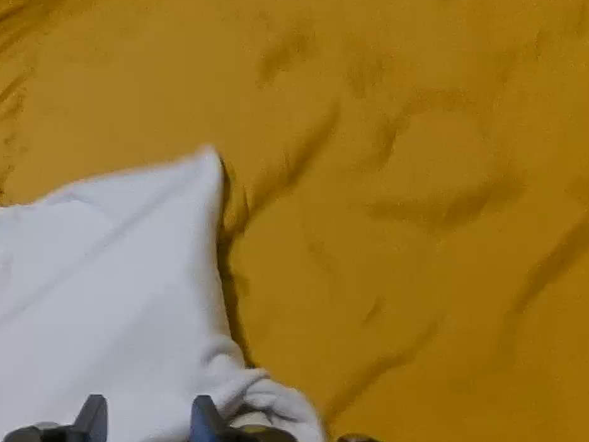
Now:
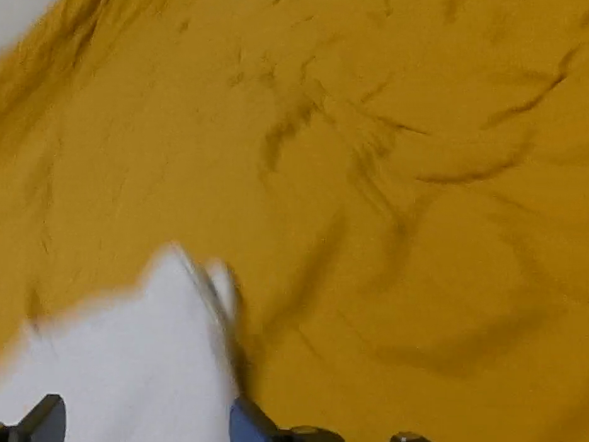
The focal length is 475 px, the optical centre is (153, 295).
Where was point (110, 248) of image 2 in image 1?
[92, 134]
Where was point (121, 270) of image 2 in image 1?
[104, 150]
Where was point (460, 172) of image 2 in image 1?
[432, 95]
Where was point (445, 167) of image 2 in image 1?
[420, 91]
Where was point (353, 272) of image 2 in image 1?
[338, 149]
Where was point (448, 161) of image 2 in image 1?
[423, 87]
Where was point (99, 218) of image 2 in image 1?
[80, 114]
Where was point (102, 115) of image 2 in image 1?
[86, 42]
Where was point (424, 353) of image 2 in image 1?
[402, 202]
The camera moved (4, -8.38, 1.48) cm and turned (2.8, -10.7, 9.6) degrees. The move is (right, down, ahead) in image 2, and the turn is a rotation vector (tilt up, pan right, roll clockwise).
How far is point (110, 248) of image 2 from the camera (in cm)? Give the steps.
Match in image 1: (92, 134)
Lens distortion: too large to triangulate
Estimated depth ≈ 42.9 cm
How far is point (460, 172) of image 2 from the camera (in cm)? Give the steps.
Match in image 1: (432, 95)
Lens distortion: too large to triangulate
Estimated depth ≈ 19.9 cm
